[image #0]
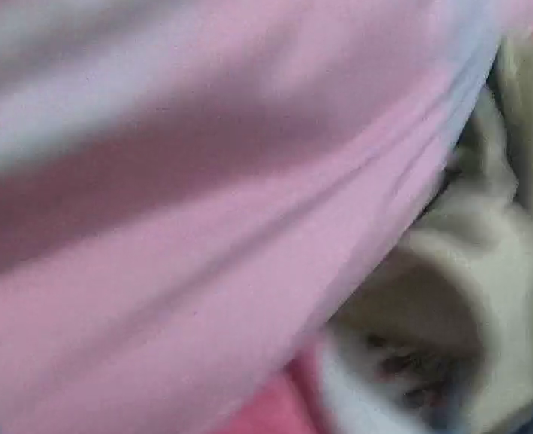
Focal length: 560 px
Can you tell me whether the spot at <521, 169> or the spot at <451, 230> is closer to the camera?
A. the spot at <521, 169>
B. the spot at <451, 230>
B

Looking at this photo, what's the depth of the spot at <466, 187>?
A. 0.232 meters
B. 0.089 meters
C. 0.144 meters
A

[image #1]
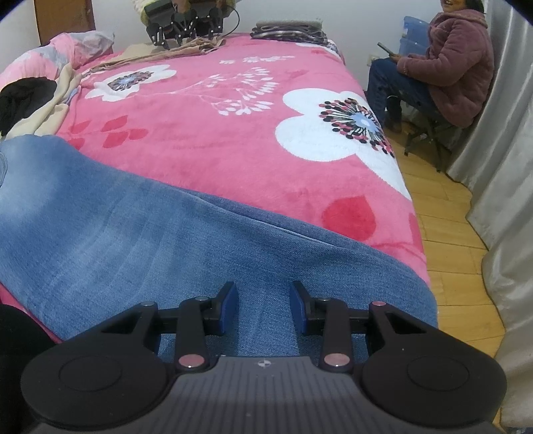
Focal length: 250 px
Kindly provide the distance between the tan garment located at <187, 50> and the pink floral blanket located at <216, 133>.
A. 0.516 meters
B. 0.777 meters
A

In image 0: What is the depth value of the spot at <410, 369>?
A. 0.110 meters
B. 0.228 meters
B

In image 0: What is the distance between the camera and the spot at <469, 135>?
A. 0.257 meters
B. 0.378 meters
A

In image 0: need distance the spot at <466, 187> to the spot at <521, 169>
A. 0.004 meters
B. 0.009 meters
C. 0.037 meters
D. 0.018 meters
C

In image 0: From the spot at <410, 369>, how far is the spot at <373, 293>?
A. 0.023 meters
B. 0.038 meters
B

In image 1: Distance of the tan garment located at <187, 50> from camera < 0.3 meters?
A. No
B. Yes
A

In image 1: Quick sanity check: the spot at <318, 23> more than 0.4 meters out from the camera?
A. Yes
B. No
A

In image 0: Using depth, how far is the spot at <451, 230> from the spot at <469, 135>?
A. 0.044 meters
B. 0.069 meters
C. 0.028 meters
B

